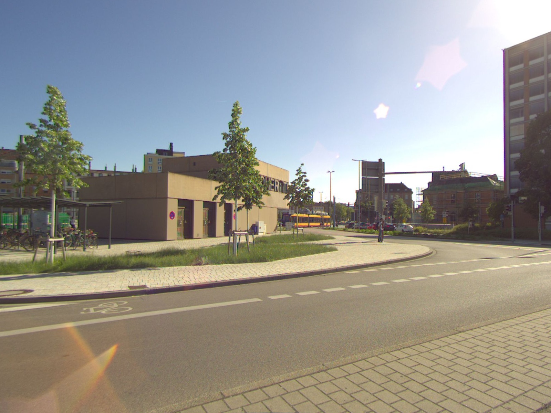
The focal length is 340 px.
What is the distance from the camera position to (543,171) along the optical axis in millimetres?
43241

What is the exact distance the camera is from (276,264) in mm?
10390

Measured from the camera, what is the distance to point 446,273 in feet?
29.7

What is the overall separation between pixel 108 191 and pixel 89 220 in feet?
9.73

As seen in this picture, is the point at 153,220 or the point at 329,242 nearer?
the point at 329,242

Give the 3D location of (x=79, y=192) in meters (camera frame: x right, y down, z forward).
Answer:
(-15.48, -1.03, 26.71)

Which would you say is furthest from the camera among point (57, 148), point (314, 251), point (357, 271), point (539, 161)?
point (539, 161)

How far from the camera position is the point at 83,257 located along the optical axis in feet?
37.7

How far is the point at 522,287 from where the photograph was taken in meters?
7.11

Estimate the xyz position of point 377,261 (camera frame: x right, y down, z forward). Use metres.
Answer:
(3.52, 1.81, 11.73)

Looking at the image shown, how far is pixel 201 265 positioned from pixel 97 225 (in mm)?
19127

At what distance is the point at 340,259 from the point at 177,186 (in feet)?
52.1

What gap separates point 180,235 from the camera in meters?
24.8

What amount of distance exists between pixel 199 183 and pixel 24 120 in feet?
52.2

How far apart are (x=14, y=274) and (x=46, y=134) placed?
14.3ft

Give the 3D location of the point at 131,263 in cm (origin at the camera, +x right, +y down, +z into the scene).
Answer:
(-469, 177, 1100)

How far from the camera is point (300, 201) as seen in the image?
26.4m

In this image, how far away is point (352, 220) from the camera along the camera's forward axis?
62.1 m

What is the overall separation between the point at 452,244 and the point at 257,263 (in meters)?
14.5

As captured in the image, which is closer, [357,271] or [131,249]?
[357,271]

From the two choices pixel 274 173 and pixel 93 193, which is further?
pixel 274 173

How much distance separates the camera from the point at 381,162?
26.8 metres

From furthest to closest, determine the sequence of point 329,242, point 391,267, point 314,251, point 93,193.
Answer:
1. point 93,193
2. point 329,242
3. point 314,251
4. point 391,267
